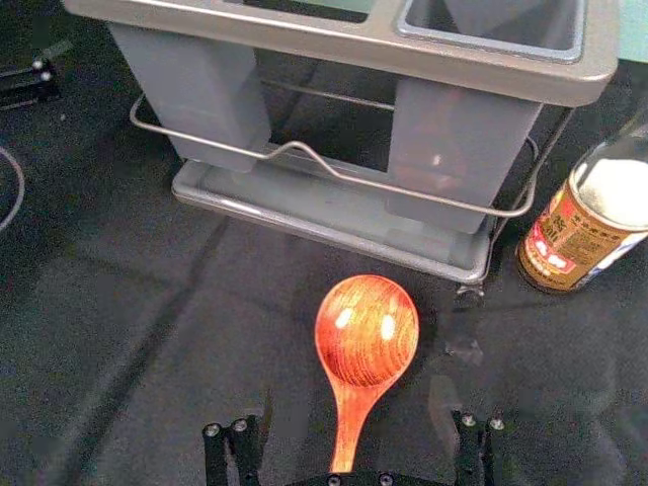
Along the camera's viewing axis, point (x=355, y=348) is 9.2 in out.
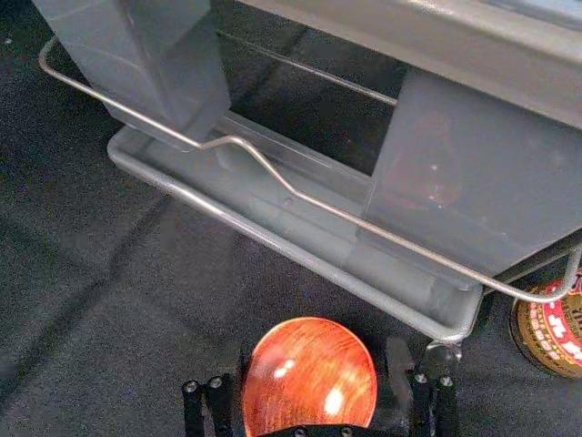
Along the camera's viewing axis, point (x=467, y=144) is 3.6 in out.
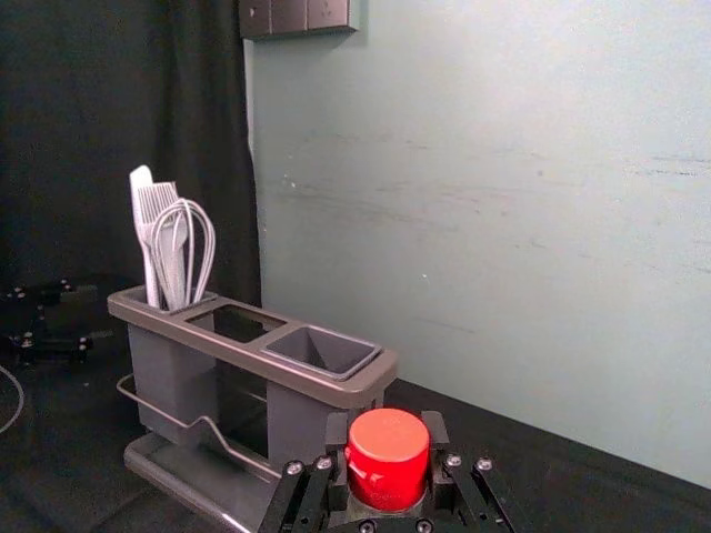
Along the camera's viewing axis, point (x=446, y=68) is 28.2 in out.
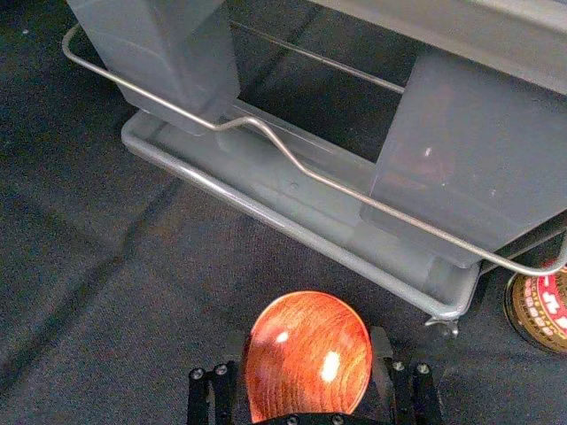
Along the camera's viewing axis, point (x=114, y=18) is 5.5 in out.
